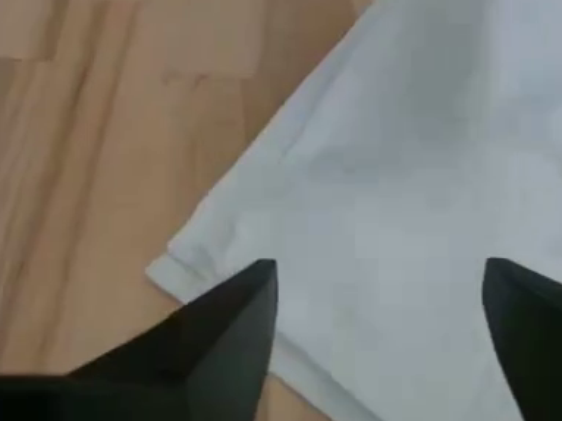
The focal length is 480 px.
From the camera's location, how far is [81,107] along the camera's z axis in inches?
7.76

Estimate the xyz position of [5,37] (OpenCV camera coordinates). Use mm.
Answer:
(-113, -72, 208)

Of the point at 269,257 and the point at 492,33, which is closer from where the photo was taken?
the point at 269,257

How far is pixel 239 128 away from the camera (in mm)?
199

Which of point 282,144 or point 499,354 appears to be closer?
point 499,354

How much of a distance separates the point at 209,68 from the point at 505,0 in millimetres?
166

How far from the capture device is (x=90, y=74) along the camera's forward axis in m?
0.204

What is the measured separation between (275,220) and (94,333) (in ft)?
0.234

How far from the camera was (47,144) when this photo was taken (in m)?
0.189

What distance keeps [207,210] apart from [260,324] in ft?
0.324

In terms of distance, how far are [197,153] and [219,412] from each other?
135 millimetres

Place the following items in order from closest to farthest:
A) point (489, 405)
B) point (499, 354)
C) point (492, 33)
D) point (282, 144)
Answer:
1. point (499, 354)
2. point (489, 405)
3. point (282, 144)
4. point (492, 33)

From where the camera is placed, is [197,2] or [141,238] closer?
[141,238]

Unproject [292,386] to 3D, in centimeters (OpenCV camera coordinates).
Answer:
(0.4, 5.8, 16.0)

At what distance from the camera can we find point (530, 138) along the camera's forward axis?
0.683 ft

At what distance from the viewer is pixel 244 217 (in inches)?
7.19

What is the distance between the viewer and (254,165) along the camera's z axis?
192 mm

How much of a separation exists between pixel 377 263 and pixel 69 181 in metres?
0.118

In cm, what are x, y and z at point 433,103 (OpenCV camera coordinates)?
(7.0, -4.9, 21.2)

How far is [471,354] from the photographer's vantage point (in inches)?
6.56

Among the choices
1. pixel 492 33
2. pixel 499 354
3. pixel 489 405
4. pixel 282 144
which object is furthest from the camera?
pixel 492 33

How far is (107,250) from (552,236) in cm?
17.4

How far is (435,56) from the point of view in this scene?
0.224 metres
